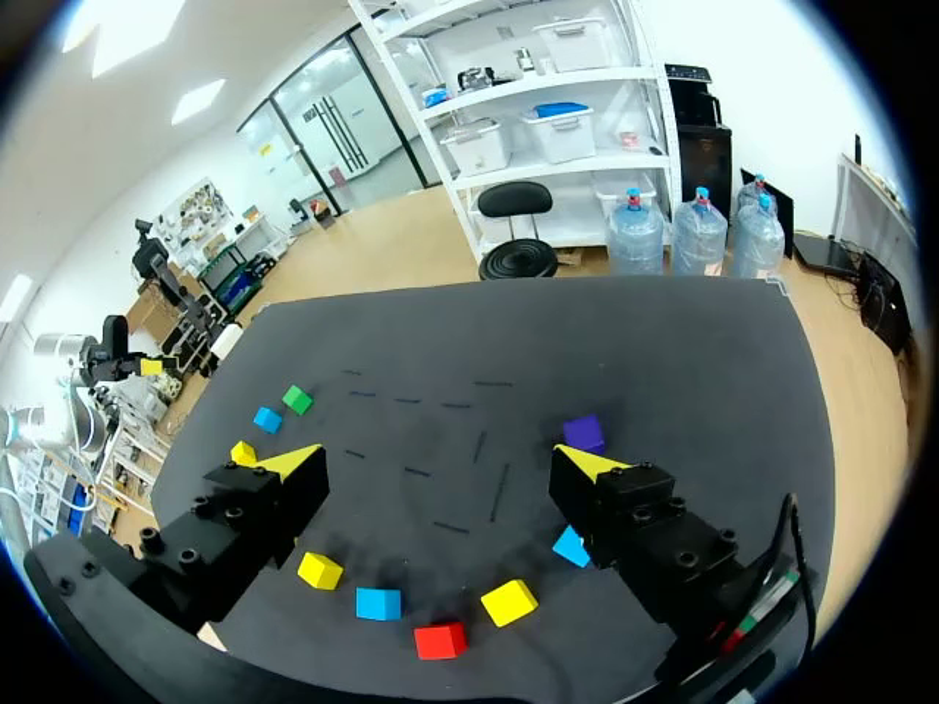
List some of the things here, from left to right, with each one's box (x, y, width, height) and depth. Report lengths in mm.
1. yellow cube: [230, 441, 27, 25], 378 mm
2. blue cube: [254, 406, 29, 28], 413 mm
3. green cube: [283, 386, 31, 29], 419 mm
4. yellow cube: [298, 553, 45, 38], 220 mm
5. white plastic storage bin: [440, 119, 69, 57], 1219 mm
6. white metal shelf: [453, 136, 218, 53], 1244 mm
7. black stool: [477, 182, 81, 98], 1215 mm
8. white plastic storage bin: [522, 109, 74, 55], 1020 mm
9. blue cube: [553, 527, 37, 41], 177 mm
10. purple cube: [563, 415, 41, 40], 233 mm
11. large plastic water bottle: [607, 188, 56, 86], 1037 mm
12. large plastic water bottle: [672, 186, 56, 90], 919 mm

